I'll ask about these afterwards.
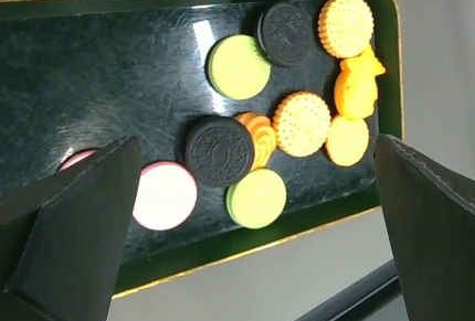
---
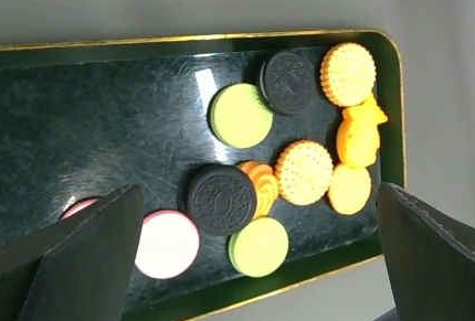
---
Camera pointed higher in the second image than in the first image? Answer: yes
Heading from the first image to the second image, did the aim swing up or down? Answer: up
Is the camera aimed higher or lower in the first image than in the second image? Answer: lower
